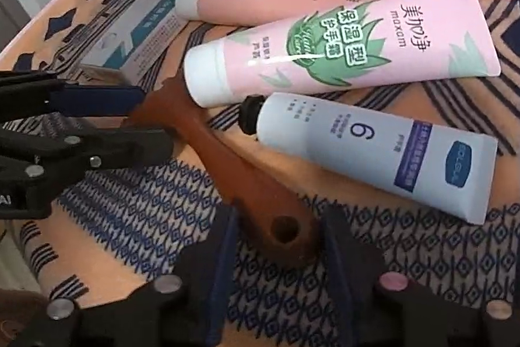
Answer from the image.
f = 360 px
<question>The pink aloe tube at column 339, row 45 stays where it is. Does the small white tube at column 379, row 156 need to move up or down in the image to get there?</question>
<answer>up</answer>
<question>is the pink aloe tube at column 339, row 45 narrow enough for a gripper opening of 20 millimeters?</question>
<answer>no</answer>
